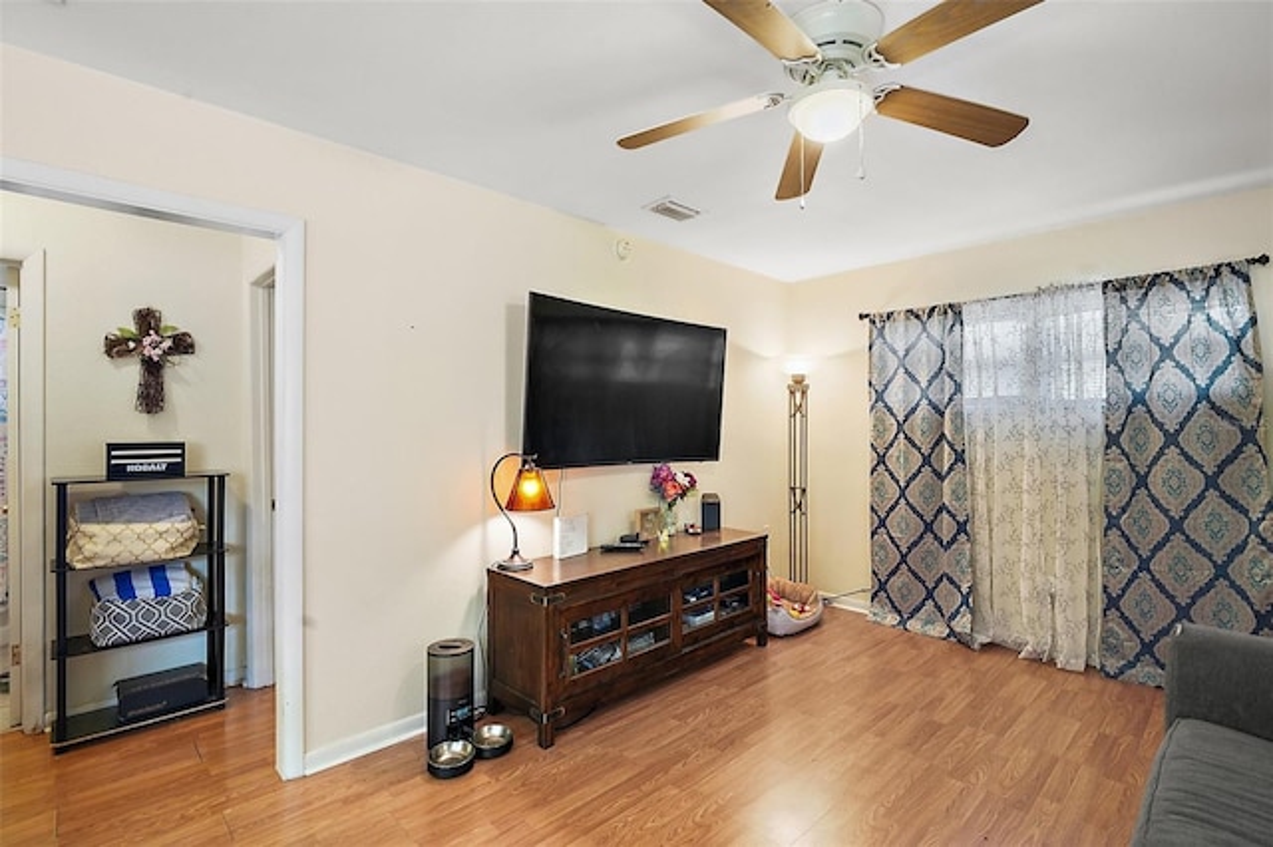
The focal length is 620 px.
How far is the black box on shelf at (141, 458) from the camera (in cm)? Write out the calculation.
Endpoints: (105, 461), (186, 460)
Physical span: about 36.0 cm
Span in the image = sqrt((186 - 105)^2 + (461 - 460)^2) = 81 px
Distance from the camera = focal length * physical span / span in the image = 620 * 36.0 / 81 = 275.6 cm
